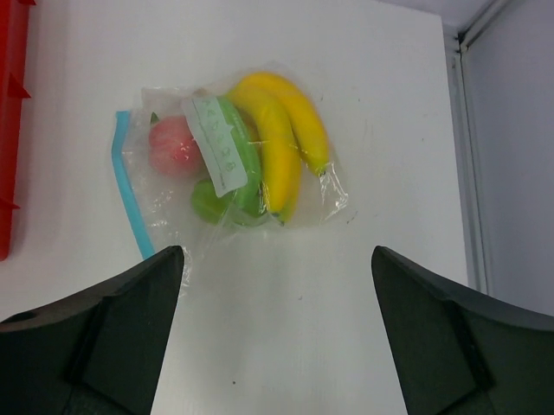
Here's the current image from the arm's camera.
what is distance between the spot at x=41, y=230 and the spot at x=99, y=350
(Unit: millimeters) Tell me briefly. The estimated distance from the spot at x=99, y=350 to the spot at x=41, y=230 is 381 millimeters.
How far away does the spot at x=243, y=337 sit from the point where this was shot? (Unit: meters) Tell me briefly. The distance from the camera to the spot at x=243, y=337 is 0.39 meters.
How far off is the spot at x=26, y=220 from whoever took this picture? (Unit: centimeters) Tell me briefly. The spot at x=26, y=220 is at a depth of 38 centimeters.
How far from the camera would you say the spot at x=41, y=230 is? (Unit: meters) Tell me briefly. The distance from the camera to the spot at x=41, y=230 is 0.38 meters.
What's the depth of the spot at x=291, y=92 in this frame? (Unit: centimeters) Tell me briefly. The distance from the camera to the spot at x=291, y=92 is 38 centimeters.
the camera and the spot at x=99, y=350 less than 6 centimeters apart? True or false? false
